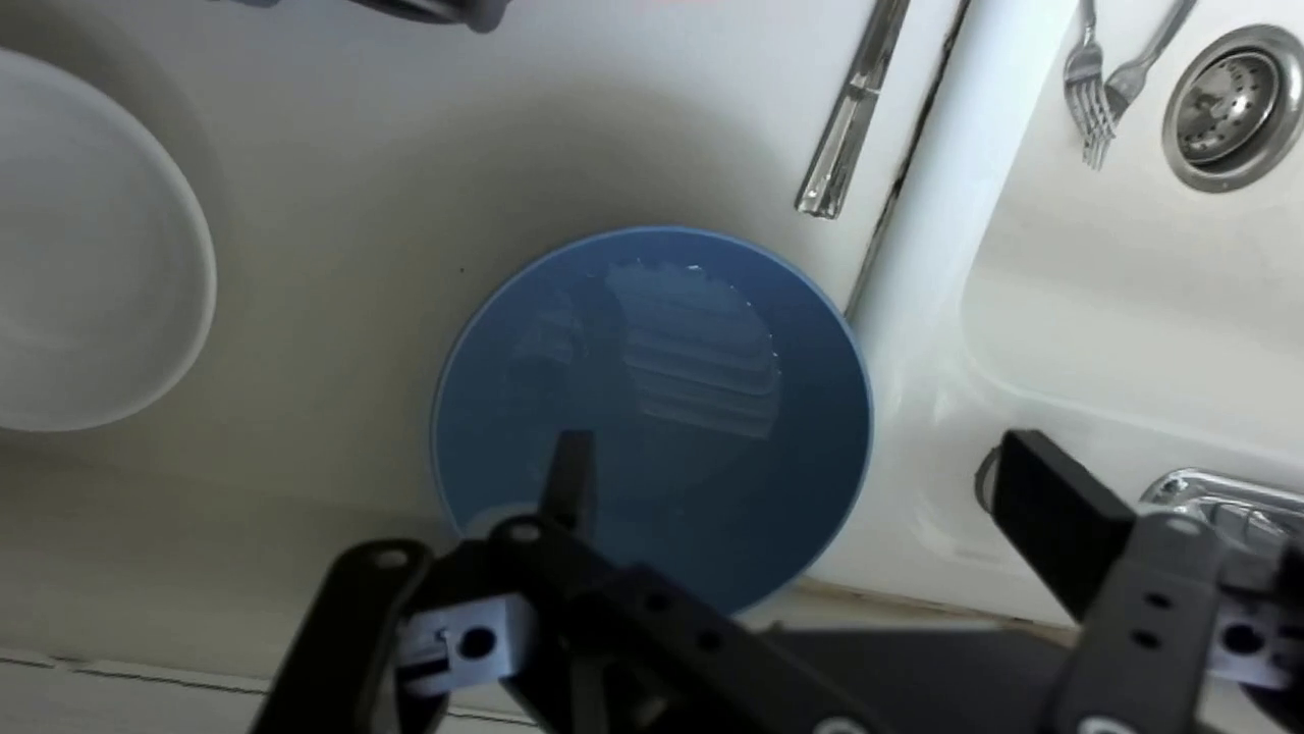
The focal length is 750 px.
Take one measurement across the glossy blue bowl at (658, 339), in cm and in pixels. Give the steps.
Actual span ≈ 16.4 cm
Edges: (457, 342), (865, 466)
Span in the image = sqrt((865 - 457)^2 + (466 - 342)^2) = 426 px
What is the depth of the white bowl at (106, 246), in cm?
27.5
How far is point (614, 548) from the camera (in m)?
0.340
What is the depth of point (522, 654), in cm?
11.6
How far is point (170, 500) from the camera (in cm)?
33.5
